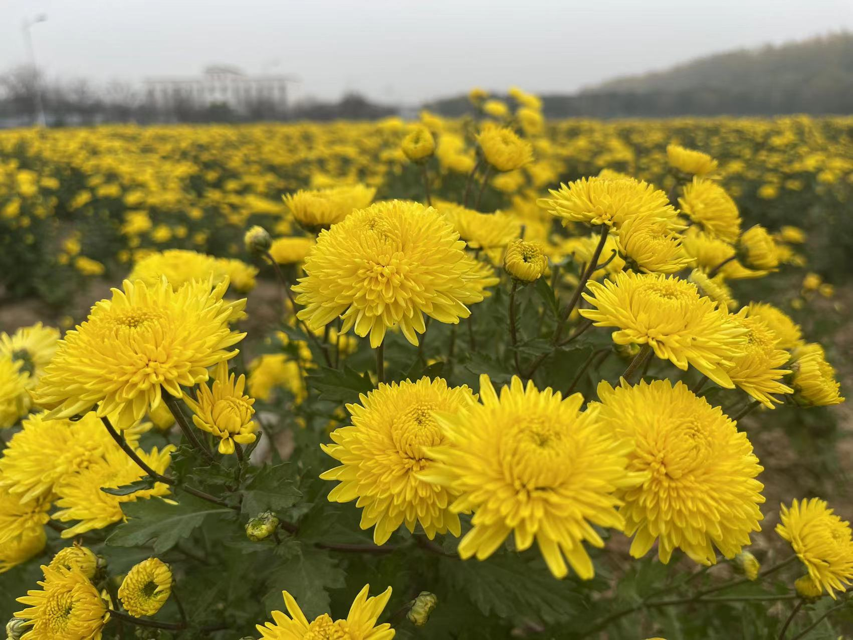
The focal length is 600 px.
the chrysanthemum bloom at pixel <532, 474> physical width = 67 millimetres
the chrysanthemum bloom at pixel <532, 474> camera depth = 182 millimetres
the flower stem at pixel <581, 284> width across = 4 millimetres
Euclidean distance the flower stem at pixel <581, 284> to the chrysanthemum bloom at pixel <532, 474> = 109 millimetres
